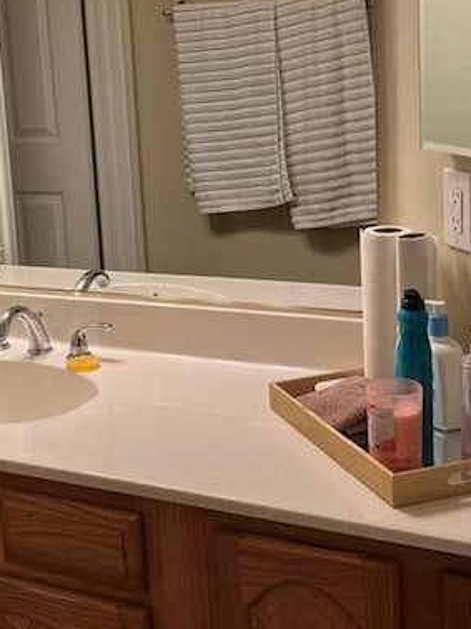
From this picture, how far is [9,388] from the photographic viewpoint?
6.91ft

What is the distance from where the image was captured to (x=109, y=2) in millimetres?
2005

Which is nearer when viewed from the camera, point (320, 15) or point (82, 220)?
point (320, 15)

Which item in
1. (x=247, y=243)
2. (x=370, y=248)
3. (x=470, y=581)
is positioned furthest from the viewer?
(x=247, y=243)

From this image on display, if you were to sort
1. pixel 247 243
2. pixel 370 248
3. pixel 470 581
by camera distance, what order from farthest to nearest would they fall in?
pixel 247 243 > pixel 370 248 > pixel 470 581

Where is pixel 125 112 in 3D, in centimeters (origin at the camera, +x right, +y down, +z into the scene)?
(-22, -40, 206)

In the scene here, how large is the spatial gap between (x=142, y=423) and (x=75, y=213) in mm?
588

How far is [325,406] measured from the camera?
1715 mm

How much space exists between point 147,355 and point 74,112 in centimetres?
51

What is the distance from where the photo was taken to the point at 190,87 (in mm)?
1981

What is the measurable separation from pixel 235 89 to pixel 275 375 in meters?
0.53

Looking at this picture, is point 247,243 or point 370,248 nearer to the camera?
point 370,248

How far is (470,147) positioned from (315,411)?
0.47 meters

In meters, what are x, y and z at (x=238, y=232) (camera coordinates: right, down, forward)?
(0.01, -0.16, 2.01)

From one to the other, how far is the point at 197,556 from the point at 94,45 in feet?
3.37

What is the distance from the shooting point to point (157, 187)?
206 cm

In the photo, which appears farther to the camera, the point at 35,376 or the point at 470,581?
the point at 35,376

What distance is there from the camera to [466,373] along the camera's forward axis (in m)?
1.51

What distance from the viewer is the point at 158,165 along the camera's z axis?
2050mm

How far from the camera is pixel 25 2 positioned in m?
2.11

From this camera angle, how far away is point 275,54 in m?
1.89

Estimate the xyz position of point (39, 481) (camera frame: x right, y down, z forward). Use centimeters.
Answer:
(-31, 26, 167)

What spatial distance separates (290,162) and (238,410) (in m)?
0.46
